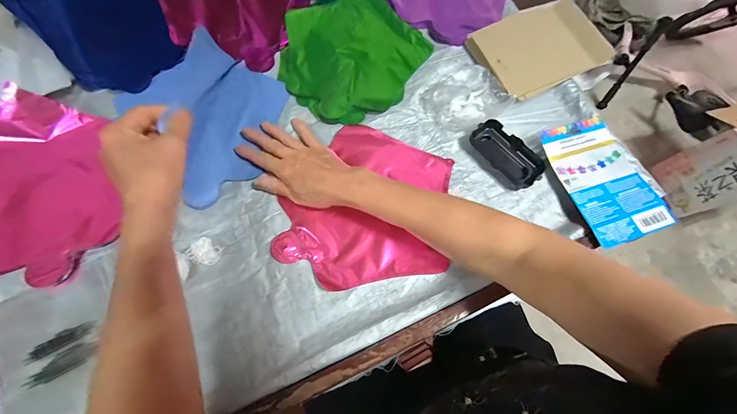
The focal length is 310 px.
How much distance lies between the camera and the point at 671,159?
115.5 cm

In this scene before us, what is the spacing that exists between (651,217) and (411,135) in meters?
0.340

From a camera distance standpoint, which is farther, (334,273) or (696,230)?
(696,230)

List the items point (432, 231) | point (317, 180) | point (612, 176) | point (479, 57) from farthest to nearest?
point (479, 57) > point (612, 176) > point (317, 180) > point (432, 231)

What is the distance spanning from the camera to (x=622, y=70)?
1.329 meters

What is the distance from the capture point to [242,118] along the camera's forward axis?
1.502ft

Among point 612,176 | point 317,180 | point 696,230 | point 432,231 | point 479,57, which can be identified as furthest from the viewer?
point 696,230

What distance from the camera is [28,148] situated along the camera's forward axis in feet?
1.385

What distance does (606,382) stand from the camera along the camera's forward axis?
252 mm

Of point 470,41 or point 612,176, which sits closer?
point 612,176

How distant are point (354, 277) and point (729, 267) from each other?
1.646 meters

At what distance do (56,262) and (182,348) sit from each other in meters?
0.240

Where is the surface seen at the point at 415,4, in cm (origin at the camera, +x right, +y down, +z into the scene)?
(8.3, -35.4, 54.4)

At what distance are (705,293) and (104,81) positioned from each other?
1908 mm

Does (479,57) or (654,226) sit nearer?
(654,226)

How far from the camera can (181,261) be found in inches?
15.16

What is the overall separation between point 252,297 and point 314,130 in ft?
0.808

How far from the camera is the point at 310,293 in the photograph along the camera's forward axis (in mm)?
391

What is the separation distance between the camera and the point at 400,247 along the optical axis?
1.351ft

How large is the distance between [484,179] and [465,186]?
3.3 centimetres

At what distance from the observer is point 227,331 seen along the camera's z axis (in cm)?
36.6

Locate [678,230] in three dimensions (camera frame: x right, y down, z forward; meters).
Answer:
(1.233, 0.092, 1.239)

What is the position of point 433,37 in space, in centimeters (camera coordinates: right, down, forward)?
(11.0, -28.9, 53.1)
